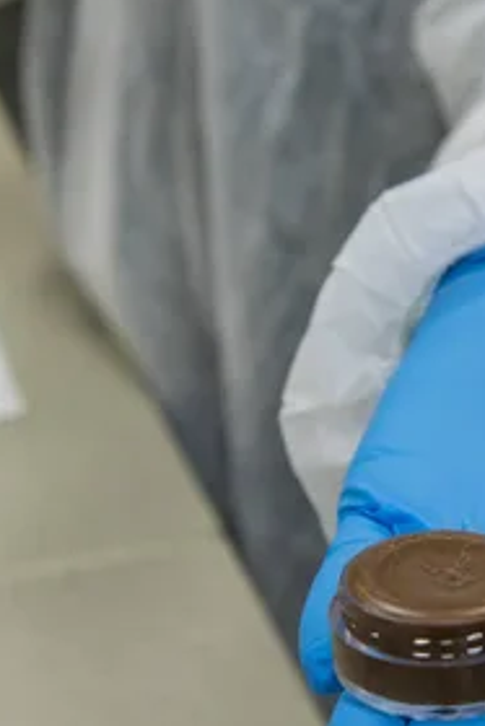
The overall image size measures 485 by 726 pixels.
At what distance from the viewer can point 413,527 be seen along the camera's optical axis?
20.2 inches

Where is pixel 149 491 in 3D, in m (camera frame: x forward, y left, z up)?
(0.87, 0.05, -0.06)

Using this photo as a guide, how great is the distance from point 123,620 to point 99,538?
2.6 inches

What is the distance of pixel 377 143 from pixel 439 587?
419 millimetres

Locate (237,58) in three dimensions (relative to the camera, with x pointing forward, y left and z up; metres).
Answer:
(0.82, 0.00, 0.14)

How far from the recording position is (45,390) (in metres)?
0.95

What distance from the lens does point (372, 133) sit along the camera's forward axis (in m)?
0.84

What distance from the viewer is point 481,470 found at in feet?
1.73

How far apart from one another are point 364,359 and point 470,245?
5 cm

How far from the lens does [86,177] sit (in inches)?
38.3

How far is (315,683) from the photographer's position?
19.5 inches

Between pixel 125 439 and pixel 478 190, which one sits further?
pixel 125 439

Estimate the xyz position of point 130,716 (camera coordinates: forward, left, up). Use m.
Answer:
(0.73, 0.05, -0.15)

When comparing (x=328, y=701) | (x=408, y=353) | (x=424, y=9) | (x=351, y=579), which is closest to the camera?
(x=351, y=579)

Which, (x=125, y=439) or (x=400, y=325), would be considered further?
(x=125, y=439)

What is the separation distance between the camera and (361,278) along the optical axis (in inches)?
23.4

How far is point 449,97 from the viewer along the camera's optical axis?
0.72 meters

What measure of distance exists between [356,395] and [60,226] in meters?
0.45

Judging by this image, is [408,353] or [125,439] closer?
[408,353]

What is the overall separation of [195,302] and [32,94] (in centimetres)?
18

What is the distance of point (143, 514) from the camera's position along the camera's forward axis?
85 centimetres

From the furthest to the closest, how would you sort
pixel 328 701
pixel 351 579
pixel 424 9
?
pixel 328 701 > pixel 424 9 > pixel 351 579

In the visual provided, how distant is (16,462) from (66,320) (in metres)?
0.14
